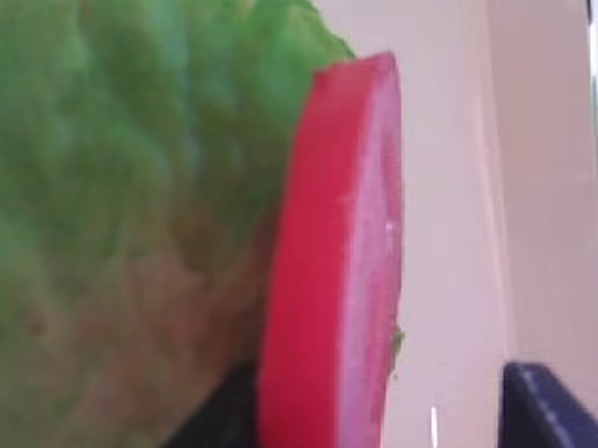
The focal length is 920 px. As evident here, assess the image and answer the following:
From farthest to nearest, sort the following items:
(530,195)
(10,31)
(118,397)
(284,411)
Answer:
(530,195) → (118,397) → (10,31) → (284,411)

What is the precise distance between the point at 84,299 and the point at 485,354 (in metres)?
0.136

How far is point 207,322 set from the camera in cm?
15.2

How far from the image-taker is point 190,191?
0.145 meters

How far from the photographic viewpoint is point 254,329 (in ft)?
0.523

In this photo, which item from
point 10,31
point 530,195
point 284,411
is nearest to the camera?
point 284,411

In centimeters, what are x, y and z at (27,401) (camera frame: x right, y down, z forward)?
(-3.6, 2.4, 13.1)

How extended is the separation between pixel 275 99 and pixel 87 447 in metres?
0.061

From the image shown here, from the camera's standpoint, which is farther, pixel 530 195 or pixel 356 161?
pixel 530 195

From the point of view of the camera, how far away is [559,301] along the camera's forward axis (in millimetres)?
245

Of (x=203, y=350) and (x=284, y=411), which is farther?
(x=203, y=350)

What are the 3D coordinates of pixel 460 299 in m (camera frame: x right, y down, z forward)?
(0.041, 0.019, 0.232)

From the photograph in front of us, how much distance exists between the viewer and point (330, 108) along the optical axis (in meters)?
0.113

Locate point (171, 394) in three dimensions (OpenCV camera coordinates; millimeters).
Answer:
(-20, 26, 148)

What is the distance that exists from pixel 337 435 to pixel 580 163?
0.493 ft

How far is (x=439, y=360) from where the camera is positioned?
229 mm

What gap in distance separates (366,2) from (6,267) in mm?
101

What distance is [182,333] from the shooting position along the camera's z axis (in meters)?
0.149

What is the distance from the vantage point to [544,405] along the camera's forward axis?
10.3 centimetres

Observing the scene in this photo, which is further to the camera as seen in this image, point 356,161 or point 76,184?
point 76,184

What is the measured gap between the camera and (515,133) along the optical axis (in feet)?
0.769

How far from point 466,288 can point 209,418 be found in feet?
0.467

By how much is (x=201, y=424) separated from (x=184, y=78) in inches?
2.37
